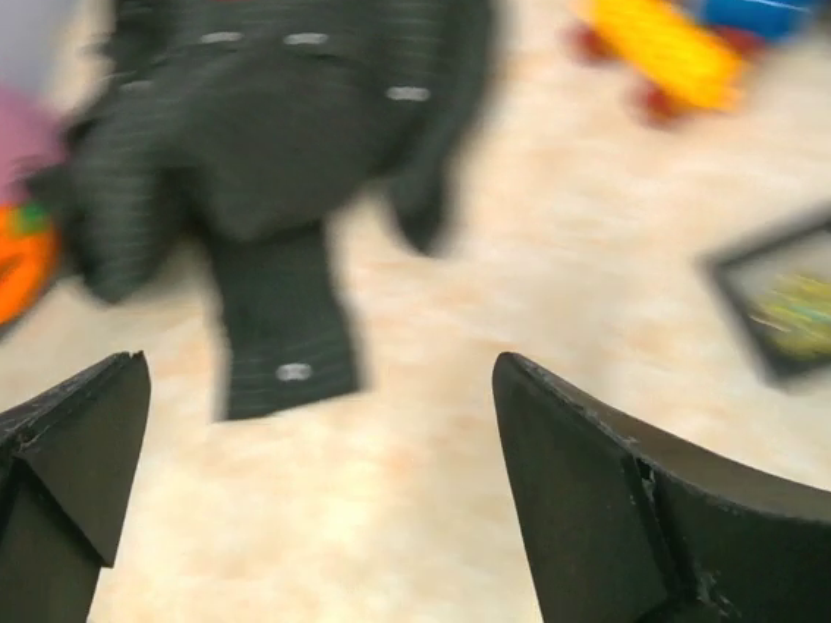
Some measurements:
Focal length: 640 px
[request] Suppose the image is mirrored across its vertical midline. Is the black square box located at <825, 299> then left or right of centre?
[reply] left
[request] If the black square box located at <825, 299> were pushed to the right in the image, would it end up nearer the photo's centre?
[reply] no
